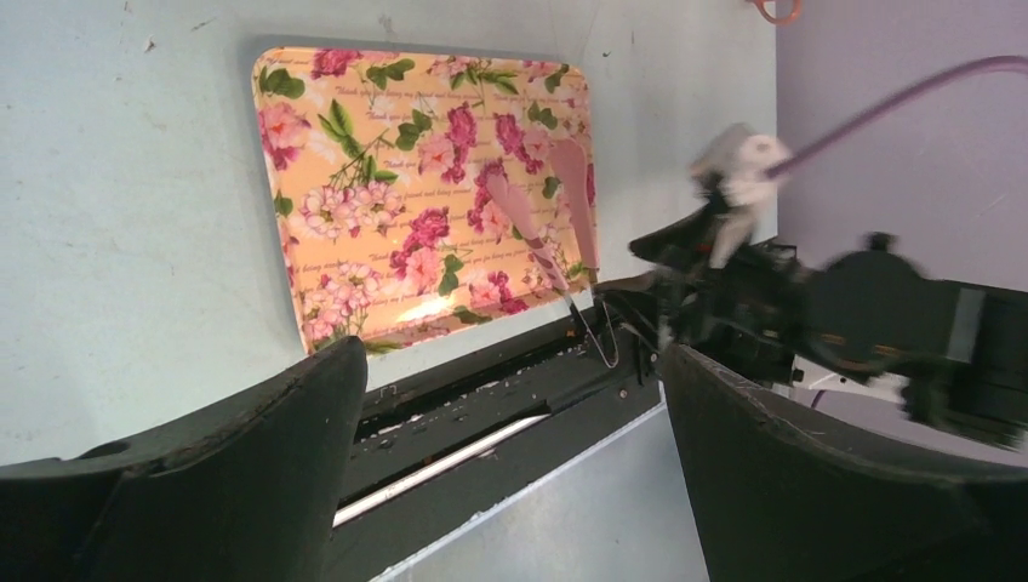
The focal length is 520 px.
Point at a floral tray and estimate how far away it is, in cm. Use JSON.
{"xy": [390, 124], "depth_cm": 38.4}
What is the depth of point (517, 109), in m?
0.455
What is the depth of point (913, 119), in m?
0.670
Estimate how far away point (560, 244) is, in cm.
50.6
